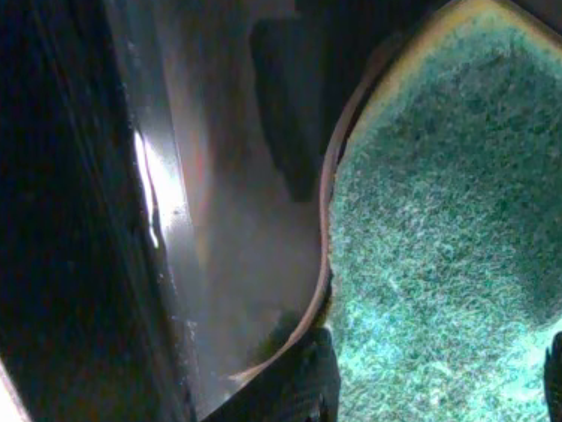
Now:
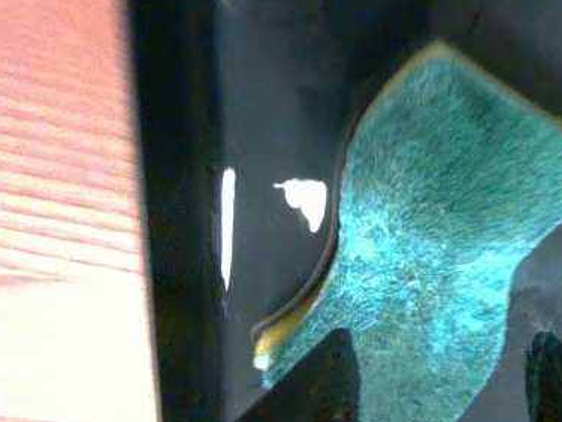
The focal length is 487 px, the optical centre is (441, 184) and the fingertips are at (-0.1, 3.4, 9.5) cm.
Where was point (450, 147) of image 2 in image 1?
[504, 178]
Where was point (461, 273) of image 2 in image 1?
[512, 349]
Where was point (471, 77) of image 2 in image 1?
[542, 62]
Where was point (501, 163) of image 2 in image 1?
out of view
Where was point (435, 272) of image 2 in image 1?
[475, 352]
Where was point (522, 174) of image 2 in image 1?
out of view
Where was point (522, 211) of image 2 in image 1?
out of view
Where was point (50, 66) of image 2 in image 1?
out of view
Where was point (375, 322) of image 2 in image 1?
[386, 408]
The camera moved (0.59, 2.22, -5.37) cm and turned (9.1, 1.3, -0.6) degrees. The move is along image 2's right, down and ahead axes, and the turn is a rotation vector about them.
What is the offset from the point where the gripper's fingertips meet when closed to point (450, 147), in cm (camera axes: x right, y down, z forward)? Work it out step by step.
In image 1: (504, 178)
Lens distortion: small
Without the rotation = (504, 178) rotated by (-9.1, -1.3, 0.6) degrees = (493, 256)
Shift in y = 256 - 147 = 109 px
Pixels from centre = 256 - 184 = 72 px
Depth = (focal length * move down - pixels from centre * move ahead) / shift = (487 * 2.22 - 72 * (-5.37)) / 109 = (1081.14 - (-386.64)) / 109 = 1467.78 / 109 = 13.5 cm
Right of the camera = (x - centre x) * depth / focal length = (450 - 441) * 13.5 / 487 = 0.2 cm
Down from the camera = (y - centre y) * depth / focal length = (147 - 184) * 13.5 / 487 = -1.0 cm
Offset = (right, down, depth) - fingertips = (0.2, -1.0, 13.5) - (-0.1, 3.4, 9.5) = (0.3, -4.4, 4.0) cm
Would the fingertips close on that exact spot? no
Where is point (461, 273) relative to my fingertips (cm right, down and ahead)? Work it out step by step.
In image 1: (512, 349)
Lens distortion: small
Without the rotation = (512, 349) rotated by (-9.1, -1.3, 0.6) degrees = (503, 441)
Shift in y = 441 - 273 = 168 px
Pixels from centre = 441 - 184 = 257 px
Depth = (focal length * move down - pixels from centre * move ahead) / shift = (487 * 2.22 - 257 * (-5.37)) / 168 = (1081.14 - (-1380.09)) / 168 = 2461.23 / 168 = 14.7 cm
Right of the camera = (x - centre x) * depth / focal length = (461 - 441) * 14.7 / 487 = 0.6 cm
Down from the camera = (y - centre y) * depth / focal length = (273 - 184) * 14.7 / 487 = 2.7 cm
Offset = (right, down, depth) - fingertips = (0.6, 2.7, 14.7) - (-0.1, 3.4, 9.5) = (0.7, -0.7, 5.2) cm
Would the fingertips close on that exact spot? no
